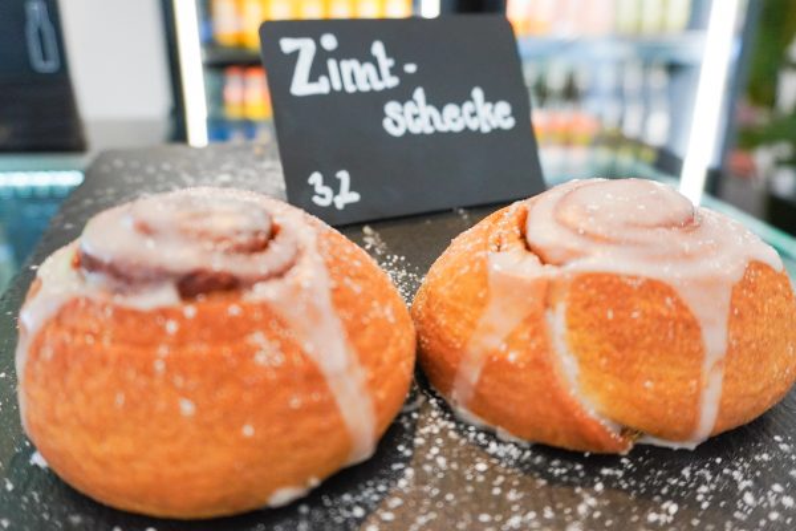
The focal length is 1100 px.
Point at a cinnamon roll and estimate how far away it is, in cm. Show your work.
Location: (207, 356)
Endpoints: (20, 372), (414, 340)
Size in pixels = √((414 − 20)² + (372 − 340)²) = 395 px
Real size ≈ 10.4 cm
Distance = focal length × real size ÷ size in pixels = 1100 × 10.4 ÷ 395 = 29.0 cm
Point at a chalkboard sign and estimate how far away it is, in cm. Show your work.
Location: (398, 116)
Endpoints: (273, 100), (531, 129)
Size in pixels = √((531 − 273)² + (129 − 100)²) = 260 px
Real size ≈ 10.3 cm
Distance = focal length × real size ÷ size in pixels = 1100 × 10.3 ÷ 260 = 43.6 cm
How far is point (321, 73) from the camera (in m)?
0.423
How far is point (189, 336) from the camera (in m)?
0.286
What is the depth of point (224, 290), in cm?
29.1
